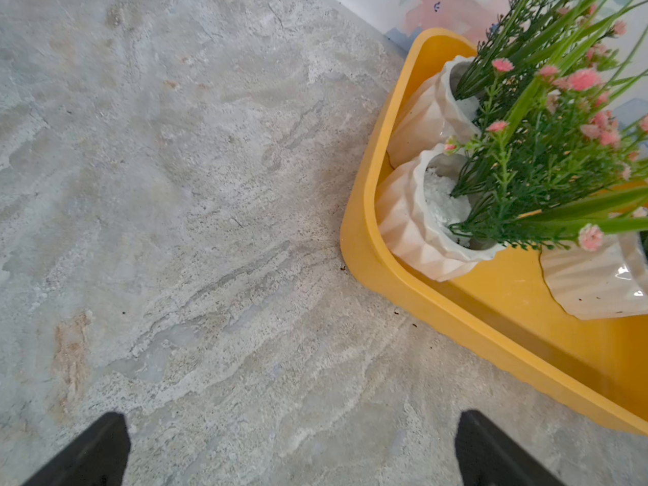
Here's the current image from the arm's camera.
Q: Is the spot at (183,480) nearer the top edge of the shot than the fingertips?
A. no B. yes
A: A. no
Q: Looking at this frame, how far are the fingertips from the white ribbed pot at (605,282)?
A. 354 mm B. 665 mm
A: A. 354 mm
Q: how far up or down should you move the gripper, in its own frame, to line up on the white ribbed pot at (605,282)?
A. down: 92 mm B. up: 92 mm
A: A. down: 92 mm
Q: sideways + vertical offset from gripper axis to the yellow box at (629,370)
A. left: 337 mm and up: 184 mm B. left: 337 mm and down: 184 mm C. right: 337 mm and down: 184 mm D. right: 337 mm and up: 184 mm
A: C. right: 337 mm and down: 184 mm
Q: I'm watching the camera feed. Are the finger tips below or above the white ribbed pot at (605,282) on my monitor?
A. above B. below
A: B. below
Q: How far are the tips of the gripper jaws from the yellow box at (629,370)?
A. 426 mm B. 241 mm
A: A. 426 mm
